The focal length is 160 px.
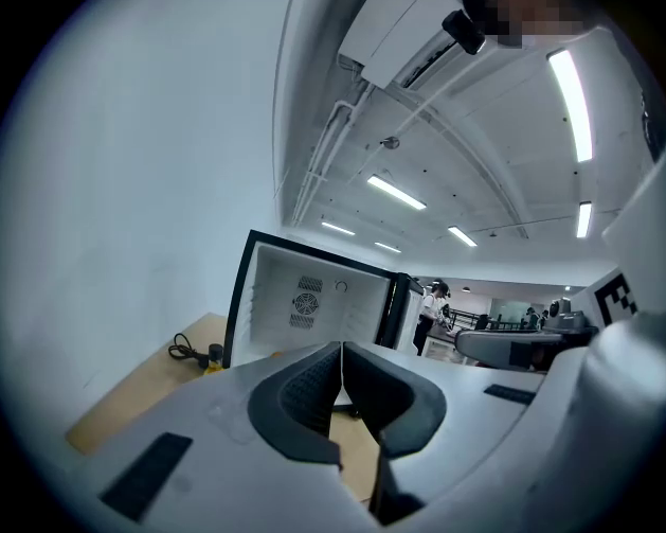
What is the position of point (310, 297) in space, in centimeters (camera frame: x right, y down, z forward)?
(-8.0, 11.1, 56.6)

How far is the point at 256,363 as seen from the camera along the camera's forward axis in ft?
0.239

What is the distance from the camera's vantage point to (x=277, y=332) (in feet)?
1.757

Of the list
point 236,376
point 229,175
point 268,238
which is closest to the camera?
point 236,376

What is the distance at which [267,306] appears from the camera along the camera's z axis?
0.523m

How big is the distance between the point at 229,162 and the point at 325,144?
1434 mm

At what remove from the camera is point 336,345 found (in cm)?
9.8

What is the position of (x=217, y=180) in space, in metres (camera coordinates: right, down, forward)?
(-0.493, -0.363, 0.546)

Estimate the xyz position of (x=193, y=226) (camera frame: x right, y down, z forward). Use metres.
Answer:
(-0.533, -0.151, 0.488)

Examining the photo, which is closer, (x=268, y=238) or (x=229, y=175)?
(x=268, y=238)

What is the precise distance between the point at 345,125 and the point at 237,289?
1.785 m

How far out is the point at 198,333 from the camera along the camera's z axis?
55.3 centimetres

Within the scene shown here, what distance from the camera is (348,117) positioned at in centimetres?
121.4

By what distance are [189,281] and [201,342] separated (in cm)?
26.1

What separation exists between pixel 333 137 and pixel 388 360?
204.7 cm

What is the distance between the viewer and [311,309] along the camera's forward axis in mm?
568

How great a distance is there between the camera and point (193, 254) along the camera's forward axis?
1.782 ft

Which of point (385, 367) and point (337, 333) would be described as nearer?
point (385, 367)

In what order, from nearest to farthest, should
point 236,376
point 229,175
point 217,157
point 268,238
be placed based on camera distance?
point 236,376 → point 268,238 → point 217,157 → point 229,175

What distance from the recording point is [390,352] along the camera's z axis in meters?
0.085

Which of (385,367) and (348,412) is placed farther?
(348,412)

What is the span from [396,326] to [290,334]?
0.369m

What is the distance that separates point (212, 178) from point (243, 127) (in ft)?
0.954
